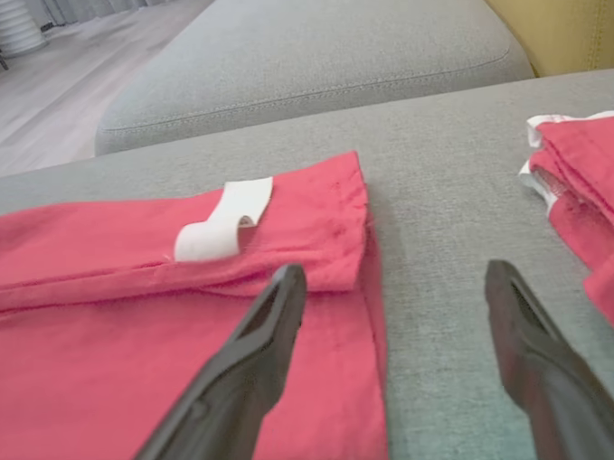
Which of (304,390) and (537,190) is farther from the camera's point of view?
(537,190)

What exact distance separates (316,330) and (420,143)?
155mm

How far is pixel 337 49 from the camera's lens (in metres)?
0.534

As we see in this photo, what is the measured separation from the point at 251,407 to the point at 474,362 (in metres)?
0.096

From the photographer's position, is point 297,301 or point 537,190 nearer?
point 297,301

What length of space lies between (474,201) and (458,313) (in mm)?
71

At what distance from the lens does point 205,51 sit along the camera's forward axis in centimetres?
62.7

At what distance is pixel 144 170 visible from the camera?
33.5cm

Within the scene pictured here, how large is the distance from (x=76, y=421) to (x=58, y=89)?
233.4cm

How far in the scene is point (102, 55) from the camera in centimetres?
250.9

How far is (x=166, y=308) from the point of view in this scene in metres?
0.192

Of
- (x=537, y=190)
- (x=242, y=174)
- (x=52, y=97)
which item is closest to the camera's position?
(x=537, y=190)

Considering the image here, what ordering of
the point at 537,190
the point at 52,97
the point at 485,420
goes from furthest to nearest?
the point at 52,97, the point at 537,190, the point at 485,420

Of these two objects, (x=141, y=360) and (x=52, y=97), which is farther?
(x=52, y=97)

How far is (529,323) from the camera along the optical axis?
0.261 feet

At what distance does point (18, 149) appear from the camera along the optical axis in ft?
5.442

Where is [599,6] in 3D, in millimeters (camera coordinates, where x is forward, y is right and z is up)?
(393, 282, 220)

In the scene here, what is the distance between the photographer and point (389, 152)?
269 millimetres

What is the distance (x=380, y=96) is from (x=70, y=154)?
126.7cm

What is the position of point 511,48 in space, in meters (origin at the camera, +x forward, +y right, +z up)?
(0.487, 0.235, 0.212)

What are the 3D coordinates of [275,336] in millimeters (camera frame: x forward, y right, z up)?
(88, -6, -21)

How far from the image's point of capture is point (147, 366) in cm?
17.6

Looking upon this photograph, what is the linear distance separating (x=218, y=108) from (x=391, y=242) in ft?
1.280
